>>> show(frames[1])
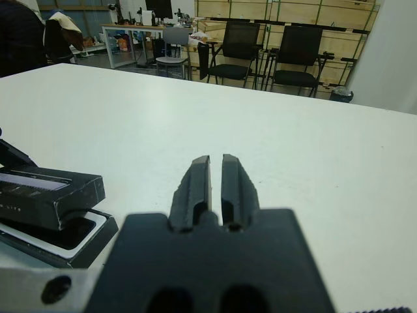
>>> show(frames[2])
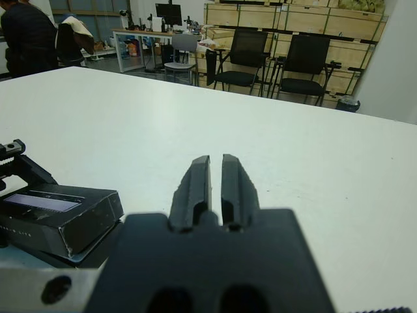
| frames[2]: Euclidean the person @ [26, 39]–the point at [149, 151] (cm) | 202 |
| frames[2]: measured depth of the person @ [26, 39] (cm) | 143 |
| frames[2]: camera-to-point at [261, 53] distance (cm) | 231 |
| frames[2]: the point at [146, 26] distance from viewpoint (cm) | 332 |
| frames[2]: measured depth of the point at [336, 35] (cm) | 218 |
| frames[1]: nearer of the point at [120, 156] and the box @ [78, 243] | box @ [78, 243] |
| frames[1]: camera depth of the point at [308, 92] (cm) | 244 |
